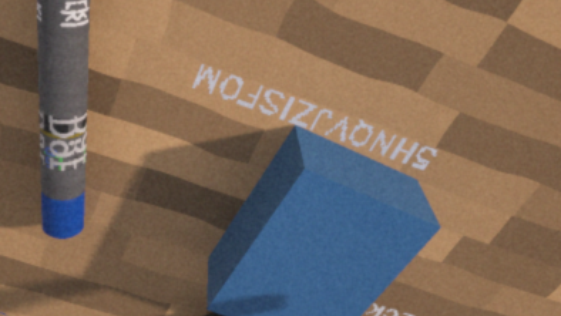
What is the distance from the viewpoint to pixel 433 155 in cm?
16.0

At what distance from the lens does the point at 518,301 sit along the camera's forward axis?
19.4 centimetres

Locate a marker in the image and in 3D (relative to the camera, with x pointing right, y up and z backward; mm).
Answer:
(63, 53), at (-48, 23, -123)

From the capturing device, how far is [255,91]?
145mm

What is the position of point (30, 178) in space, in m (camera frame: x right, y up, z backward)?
(-0.069, -0.006, -0.153)

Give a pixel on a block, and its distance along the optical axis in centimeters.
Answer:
(318, 241), 14.6 centimeters

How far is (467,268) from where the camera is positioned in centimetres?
18.4

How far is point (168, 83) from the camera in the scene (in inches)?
5.56

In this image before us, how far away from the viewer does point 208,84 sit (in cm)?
14.2

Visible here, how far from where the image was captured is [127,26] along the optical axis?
13.2 centimetres

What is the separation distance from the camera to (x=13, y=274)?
6.74 inches

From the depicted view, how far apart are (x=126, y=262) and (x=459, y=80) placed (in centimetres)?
10.8

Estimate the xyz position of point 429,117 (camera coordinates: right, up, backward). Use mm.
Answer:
(38, 11, -153)
